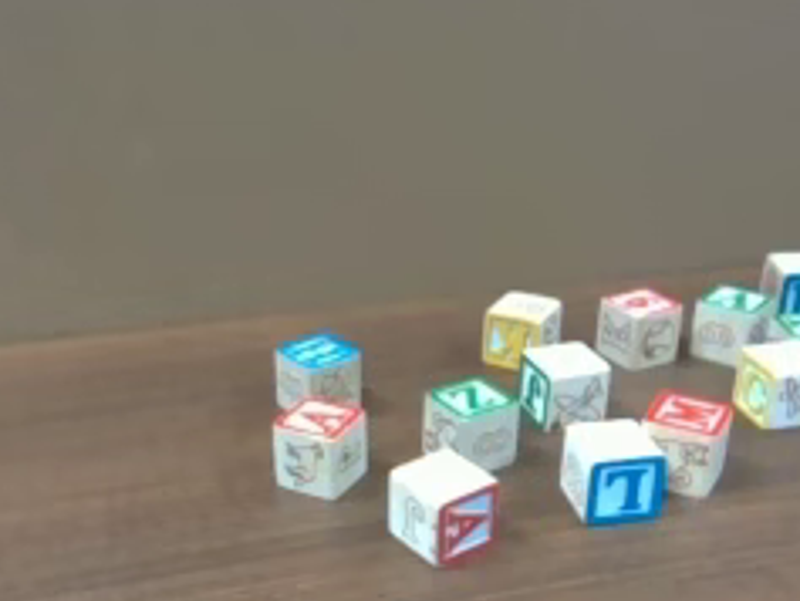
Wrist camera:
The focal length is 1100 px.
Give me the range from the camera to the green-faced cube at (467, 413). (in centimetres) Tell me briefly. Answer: The depth of the green-faced cube at (467, 413) is 45.8 cm.
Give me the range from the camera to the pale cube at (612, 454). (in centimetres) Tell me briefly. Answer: The depth of the pale cube at (612, 454) is 42.3 cm.
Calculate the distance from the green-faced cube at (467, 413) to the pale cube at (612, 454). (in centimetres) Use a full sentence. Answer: A straight line from the green-faced cube at (467, 413) to the pale cube at (612, 454) would be 6.3 cm long.
